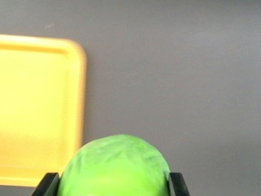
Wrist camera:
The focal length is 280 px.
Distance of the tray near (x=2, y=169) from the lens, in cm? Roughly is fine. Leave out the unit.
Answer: 51
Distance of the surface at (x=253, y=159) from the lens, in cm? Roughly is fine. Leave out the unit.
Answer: 56
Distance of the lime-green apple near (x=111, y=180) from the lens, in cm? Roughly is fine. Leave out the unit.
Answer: 14
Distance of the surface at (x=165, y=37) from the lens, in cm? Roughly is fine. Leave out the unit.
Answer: 51
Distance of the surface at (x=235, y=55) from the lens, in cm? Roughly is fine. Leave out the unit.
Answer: 53
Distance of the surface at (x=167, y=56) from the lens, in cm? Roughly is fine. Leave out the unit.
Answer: 52
